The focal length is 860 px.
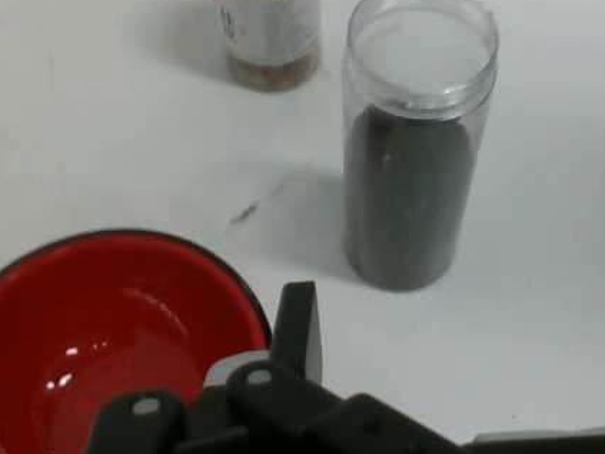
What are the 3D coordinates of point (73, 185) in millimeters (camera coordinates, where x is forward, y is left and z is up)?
(518, 133, 25)

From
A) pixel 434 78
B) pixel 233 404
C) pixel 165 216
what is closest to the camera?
pixel 233 404

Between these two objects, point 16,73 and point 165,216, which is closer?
point 165,216

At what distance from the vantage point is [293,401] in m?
0.130

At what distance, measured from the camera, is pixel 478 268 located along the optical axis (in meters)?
0.481

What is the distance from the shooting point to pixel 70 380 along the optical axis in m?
0.444

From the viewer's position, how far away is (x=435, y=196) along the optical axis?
393mm

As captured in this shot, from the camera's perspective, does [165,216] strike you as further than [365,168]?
Yes

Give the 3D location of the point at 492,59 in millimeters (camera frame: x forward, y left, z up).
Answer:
(337, -75, 66)

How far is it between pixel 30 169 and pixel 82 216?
47mm

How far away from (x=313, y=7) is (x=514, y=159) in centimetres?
15.0

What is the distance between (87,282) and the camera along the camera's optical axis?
43.9cm

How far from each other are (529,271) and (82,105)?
0.289 meters

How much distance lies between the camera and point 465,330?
0.463 m

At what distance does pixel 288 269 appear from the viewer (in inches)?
19.12

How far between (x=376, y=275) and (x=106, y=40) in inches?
9.71

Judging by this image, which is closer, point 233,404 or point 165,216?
point 233,404

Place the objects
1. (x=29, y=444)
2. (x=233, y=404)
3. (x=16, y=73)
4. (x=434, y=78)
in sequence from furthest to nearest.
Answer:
(x=16, y=73) → (x=29, y=444) → (x=434, y=78) → (x=233, y=404)

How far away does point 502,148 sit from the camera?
1.704ft

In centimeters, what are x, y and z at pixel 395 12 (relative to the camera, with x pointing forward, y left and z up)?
(34.9, -3.8, 8.8)

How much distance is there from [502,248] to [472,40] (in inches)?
6.94

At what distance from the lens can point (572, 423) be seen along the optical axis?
0.436 m

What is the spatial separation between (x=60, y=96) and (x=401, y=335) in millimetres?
261
